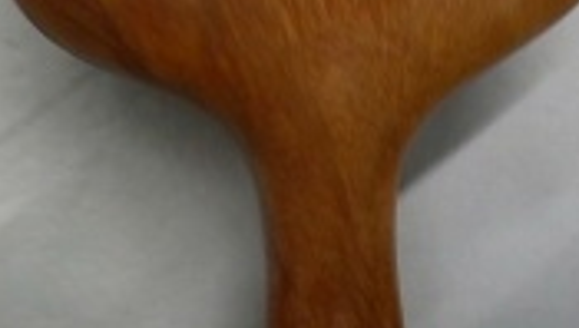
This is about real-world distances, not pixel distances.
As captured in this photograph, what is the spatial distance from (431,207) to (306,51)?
4.5 cm

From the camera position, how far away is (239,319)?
11.3cm

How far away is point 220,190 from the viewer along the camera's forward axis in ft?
0.382

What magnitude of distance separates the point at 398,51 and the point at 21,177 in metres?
0.063

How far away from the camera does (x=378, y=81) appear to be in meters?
0.088

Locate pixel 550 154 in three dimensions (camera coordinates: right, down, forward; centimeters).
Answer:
(4.4, -0.1, 12.4)

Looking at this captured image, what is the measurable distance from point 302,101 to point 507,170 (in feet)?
0.164

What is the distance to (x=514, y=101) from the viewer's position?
12.5 cm

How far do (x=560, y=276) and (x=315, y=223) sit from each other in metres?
0.054

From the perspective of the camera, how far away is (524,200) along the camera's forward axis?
0.400 ft

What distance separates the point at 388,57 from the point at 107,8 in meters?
0.034

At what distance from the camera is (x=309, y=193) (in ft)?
0.290

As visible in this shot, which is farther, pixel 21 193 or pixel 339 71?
pixel 21 193

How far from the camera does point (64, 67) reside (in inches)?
4.60

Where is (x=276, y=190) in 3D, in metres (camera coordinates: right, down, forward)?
(-0.002, 0.003, 0.090)

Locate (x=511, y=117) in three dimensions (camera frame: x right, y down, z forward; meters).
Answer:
(0.037, -0.007, 0.124)

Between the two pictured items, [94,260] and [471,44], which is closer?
[471,44]

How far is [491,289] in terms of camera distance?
11.9cm

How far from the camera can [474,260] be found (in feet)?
0.391

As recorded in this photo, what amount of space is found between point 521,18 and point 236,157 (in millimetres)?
49

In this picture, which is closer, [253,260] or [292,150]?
[292,150]
